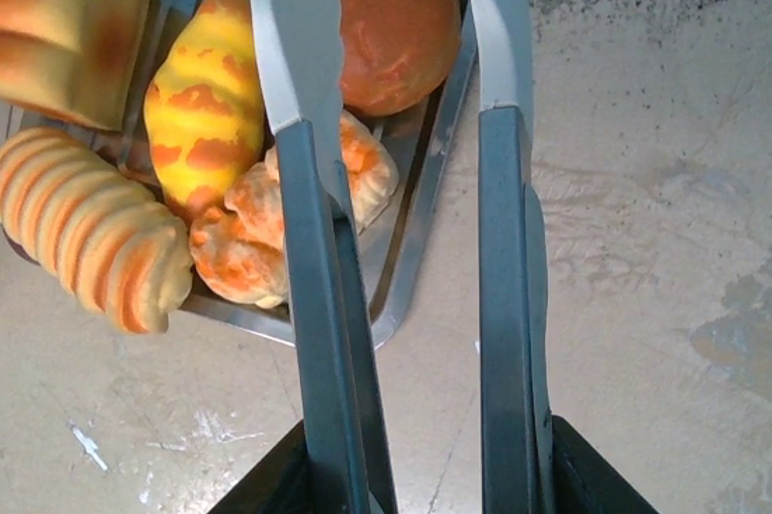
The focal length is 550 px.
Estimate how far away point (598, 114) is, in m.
0.288
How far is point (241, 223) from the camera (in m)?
0.278
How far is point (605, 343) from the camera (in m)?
0.281
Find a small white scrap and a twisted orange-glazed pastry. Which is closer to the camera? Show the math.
Small white scrap: pixel (91, 448), depth ≈ 32.5 cm
Twisted orange-glazed pastry: pixel (203, 107), depth ≈ 27.6 cm
Comparison: 27.6 < 32.5
Closer: twisted orange-glazed pastry
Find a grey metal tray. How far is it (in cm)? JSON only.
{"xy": [418, 135], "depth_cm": 30.1}
